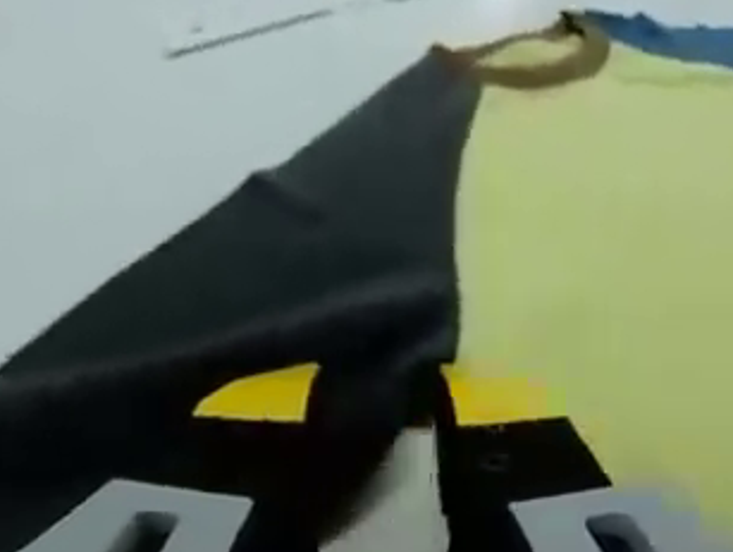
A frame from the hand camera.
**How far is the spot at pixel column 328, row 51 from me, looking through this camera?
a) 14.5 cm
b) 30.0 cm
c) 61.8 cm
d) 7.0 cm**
b) 30.0 cm

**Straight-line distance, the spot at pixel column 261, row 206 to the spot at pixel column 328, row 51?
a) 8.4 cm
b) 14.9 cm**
b) 14.9 cm

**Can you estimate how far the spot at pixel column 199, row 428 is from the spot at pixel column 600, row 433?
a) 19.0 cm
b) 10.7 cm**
b) 10.7 cm

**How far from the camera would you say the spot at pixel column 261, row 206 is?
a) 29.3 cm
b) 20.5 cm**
b) 20.5 cm

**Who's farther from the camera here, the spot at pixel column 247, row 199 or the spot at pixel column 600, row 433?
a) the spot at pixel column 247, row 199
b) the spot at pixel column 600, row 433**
a) the spot at pixel column 247, row 199

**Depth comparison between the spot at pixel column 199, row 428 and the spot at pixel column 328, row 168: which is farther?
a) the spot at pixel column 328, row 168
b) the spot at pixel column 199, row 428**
a) the spot at pixel column 328, row 168

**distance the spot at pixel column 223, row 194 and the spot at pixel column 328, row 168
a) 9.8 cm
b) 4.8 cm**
b) 4.8 cm

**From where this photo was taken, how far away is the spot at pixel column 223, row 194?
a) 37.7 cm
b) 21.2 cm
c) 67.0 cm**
b) 21.2 cm

